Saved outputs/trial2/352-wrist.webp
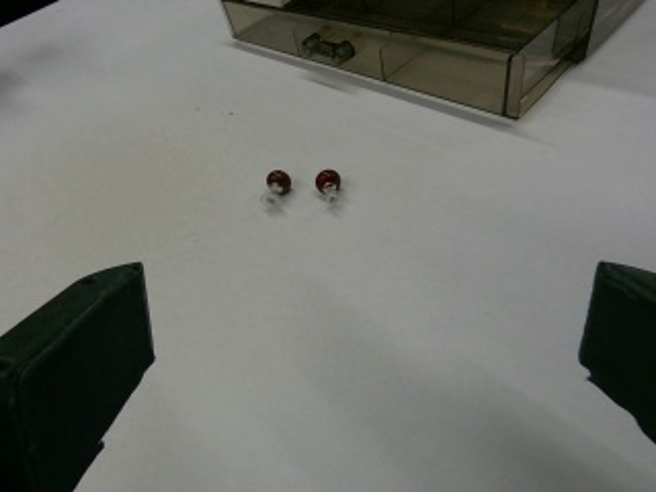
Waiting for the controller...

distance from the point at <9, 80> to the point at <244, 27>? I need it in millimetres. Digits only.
243
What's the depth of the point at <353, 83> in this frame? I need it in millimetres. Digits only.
261
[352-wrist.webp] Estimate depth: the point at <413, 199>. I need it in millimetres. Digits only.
187
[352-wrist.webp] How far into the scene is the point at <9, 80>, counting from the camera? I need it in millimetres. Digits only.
395
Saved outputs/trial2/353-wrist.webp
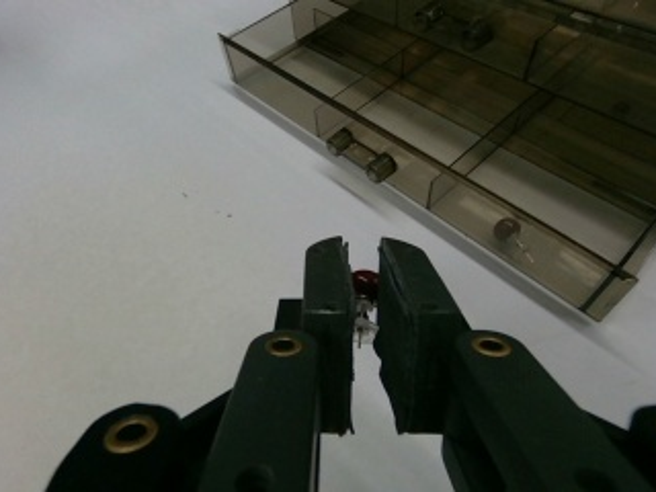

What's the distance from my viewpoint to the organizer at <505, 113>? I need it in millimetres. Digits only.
214
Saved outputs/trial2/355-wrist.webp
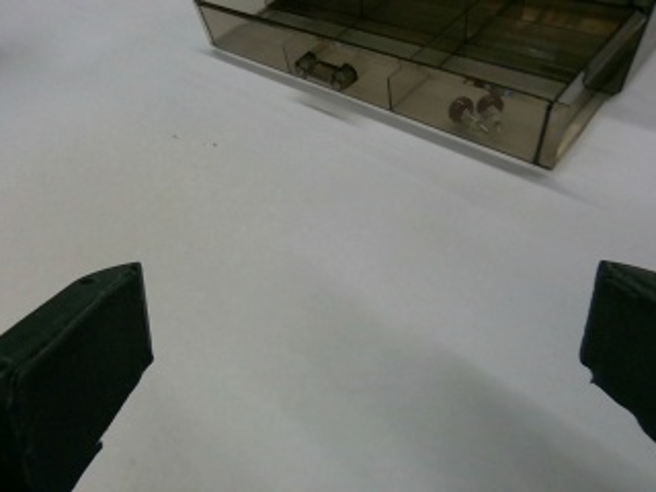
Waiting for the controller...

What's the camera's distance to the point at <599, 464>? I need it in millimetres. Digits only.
116
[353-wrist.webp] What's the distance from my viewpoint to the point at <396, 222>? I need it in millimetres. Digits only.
201
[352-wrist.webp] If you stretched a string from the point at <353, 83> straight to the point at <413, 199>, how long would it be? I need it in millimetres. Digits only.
108
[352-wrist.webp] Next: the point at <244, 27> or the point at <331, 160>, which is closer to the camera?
point at <331, 160>
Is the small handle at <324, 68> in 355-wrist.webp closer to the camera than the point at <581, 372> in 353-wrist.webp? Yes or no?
No
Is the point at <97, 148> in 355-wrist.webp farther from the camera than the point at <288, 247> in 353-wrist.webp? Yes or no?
Yes
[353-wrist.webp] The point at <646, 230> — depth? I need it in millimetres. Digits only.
149
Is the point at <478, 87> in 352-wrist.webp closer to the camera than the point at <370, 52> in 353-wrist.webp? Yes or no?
Yes
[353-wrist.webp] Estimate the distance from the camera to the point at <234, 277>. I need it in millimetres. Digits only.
191
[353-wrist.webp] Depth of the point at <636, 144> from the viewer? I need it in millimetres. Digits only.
176
